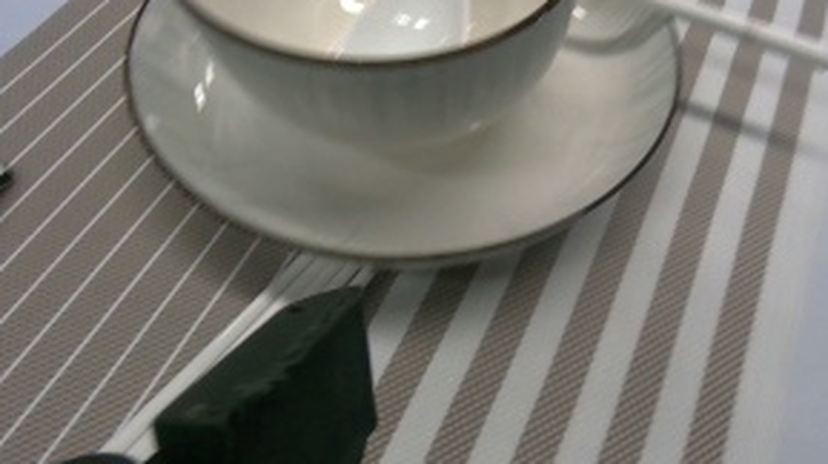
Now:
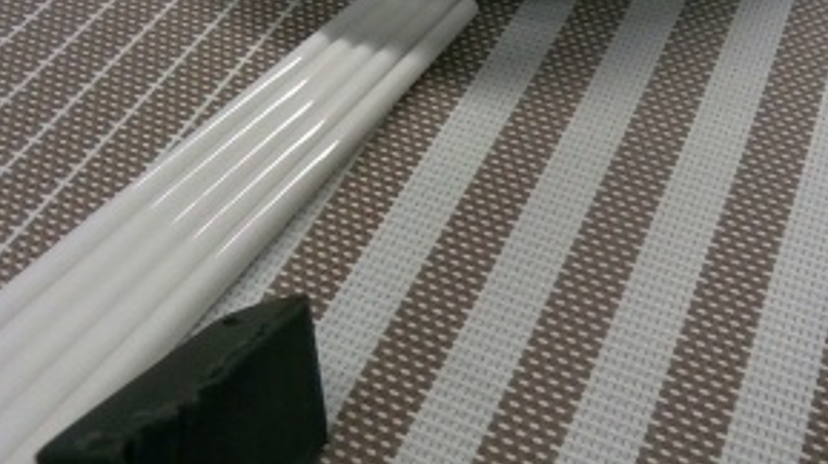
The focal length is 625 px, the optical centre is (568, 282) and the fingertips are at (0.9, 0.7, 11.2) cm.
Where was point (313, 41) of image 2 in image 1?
[263, 296]
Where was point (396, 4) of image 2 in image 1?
[313, 274]
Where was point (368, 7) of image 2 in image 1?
[293, 275]
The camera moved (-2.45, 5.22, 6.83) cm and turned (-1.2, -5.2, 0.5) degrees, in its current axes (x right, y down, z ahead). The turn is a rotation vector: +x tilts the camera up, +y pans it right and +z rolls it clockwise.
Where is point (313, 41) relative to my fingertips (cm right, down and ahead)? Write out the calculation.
Match in image 1: (263, 296)
Lens distortion: small
Corrected for the turn = (263, 296) rotated by (1.2, 5.2, -0.5) degrees = (331, 285)
Disparity in y = 285 - 41 = 244 px
Pixels from centre = 285 - 282 = 3 px
Depth = (focal length * move down - pixels from centre * move ahead) / disparity = (625 * 5.22 - 3 * 6.83) / 244 = (3262.5 - 20.49) / 244 = 3242.01 / 244 = 13.3 cm
Right of the camera = (x - centre x) * depth / focal length = (313 - 568) * 13.3 / 625 = -5.4 cm
Down from the camera = (y - centre y) * depth / focal length = (41 - 282) * 13.3 / 625 = -5.1 cm
From the fingertips = (right, down, depth) - fingertips = (-5.4, -5.1, 13.3) - (0.9, 0.7, 11.2) = (-6.3, -5.8, 2.1) cm
Would the fingertips close on that exact spot? no
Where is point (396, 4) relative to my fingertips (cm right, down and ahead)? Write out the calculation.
Match in image 1: (313, 274)
Lens distortion: small
Corrected for the turn = (313, 274) rotated by (1.2, 5.2, -0.5) degrees = (377, 263)
Disparity in y = 263 - 4 = 259 px
Pixels from centre = 263 - 282 = -19 px
Depth = (focal length * move down - pixels from centre * move ahead) / disparity = (625 * 5.22 - (-19) * 6.83) / 259 = (3262.5 - (-129.77)) / 259 = 3392.27 / 259 = 13.1 cm
Right of the camera = (x - centre x) * depth / focal length = (396 - 568) * 13.1 / 625 = -3.6 cm
Down from the camera = (y - centre y) * depth / focal length = (4 - 282) * 13.1 / 625 = -5.8 cm
From the fingertips = (right, down, depth) - fingertips = (-3.6, -5.8, 13.1) - (0.9, 0.7, 11.2) = (-4.5, -6.5, 1.9) cm
Would the fingertips close on that exact spot? no
